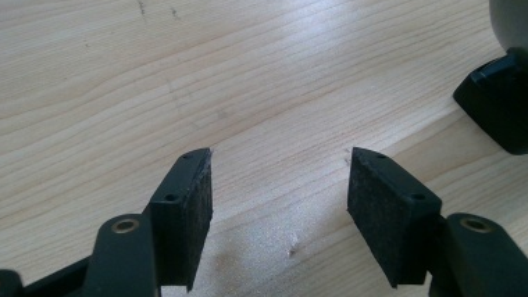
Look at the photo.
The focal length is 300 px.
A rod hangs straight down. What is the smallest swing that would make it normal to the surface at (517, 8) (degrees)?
61 degrees
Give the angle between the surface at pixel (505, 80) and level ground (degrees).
9 degrees
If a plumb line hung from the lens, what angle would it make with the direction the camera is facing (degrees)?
31 degrees
